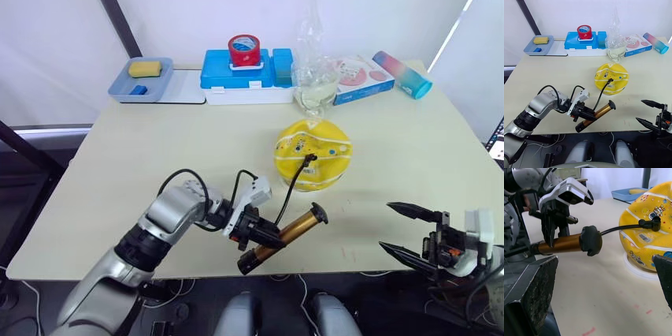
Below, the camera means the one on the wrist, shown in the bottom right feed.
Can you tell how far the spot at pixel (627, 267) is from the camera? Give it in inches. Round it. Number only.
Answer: 12
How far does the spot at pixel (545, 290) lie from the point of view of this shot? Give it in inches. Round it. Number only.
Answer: 3
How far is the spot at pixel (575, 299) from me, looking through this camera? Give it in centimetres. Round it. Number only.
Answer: 24
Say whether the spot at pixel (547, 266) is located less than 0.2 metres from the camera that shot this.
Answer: Yes
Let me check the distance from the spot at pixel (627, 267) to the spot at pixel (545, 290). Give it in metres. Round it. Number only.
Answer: 0.25
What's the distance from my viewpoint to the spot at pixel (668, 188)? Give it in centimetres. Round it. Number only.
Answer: 24
